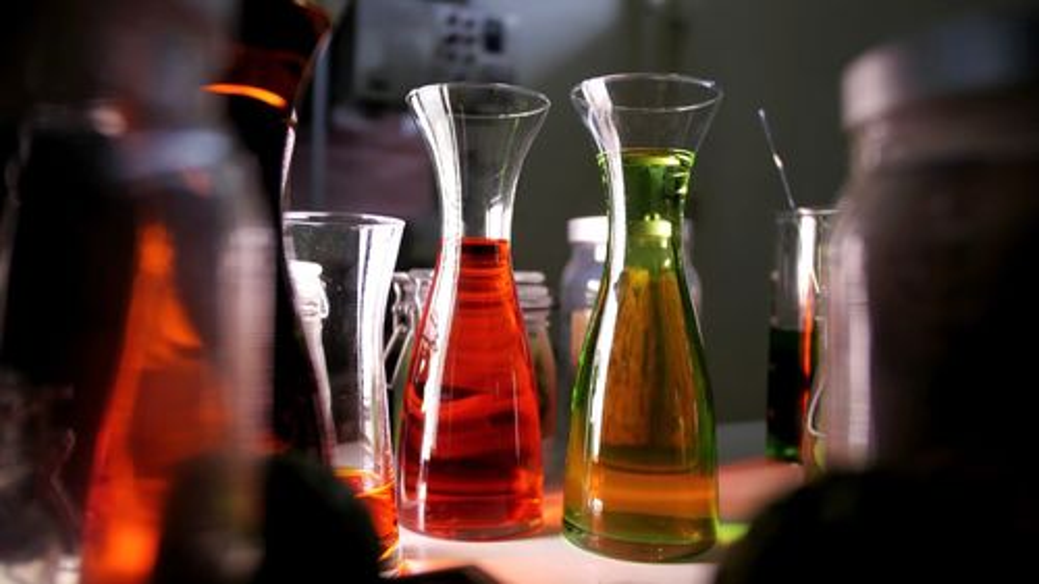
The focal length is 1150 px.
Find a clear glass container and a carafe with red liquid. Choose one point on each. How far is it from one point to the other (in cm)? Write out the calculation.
Clear glass container: pixel (643, 335), depth ~ 61.5 cm
Carafe with red liquid: pixel (472, 329), depth ~ 64.7 cm
Gap across the image ~ 9.2 cm
Depth gap = 64.7 - 61.5 = 3.2 cm
Distance = sqrt(gap across the image**2 + depth gap**2) = sqrt(9.2**2 + 3.2**2) = 9.7 cm
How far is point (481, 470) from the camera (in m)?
0.627
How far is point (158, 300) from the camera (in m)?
0.400
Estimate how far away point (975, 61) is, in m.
0.356
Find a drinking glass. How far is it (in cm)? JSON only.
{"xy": [352, 350], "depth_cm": 59.9}
